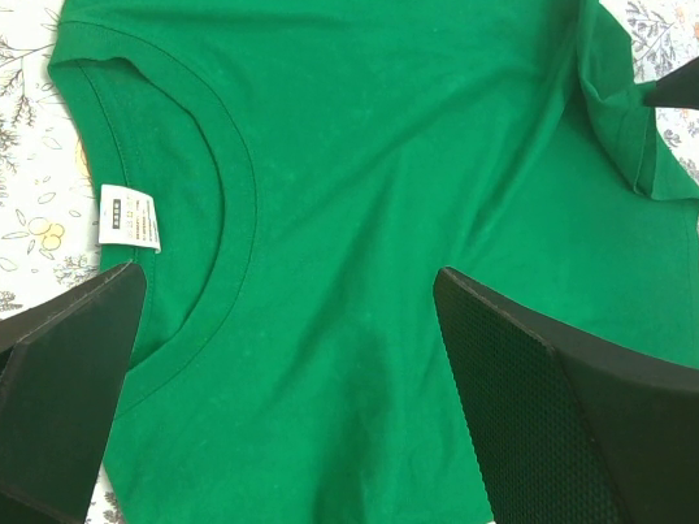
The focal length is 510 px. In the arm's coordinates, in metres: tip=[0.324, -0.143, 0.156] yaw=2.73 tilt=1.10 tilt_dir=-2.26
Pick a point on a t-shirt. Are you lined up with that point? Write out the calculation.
T-shirt: at (359, 95)
Where the gripper would land if lowered vertically: (168, 284)
Error right in the image ≈ 0.119 m
Error up in the image ≈ 0.124 m
Image right, in the arm's axes = (cos(yaw), sin(yaw)) = (cos(2.73), sin(2.73)) = (-0.916, 0.400)
Image up, in the arm's axes = (-sin(yaw), cos(yaw)) = (-0.400, -0.916)
Move = error right × image right + error up × image up = 0.119 × (-0.916, 0.400) + 0.124 × (-0.400, -0.916) = (-0.159, -0.066) m
Target = tip + move = (0.324, -0.143) + (-0.159, -0.066) = (0.165, -0.209) m
Distance to move = √((-0.159)² + (-0.066)²) = 0.172 m
Lined up (within 0.02 m)? 0.172 ≥ 0.02, so no
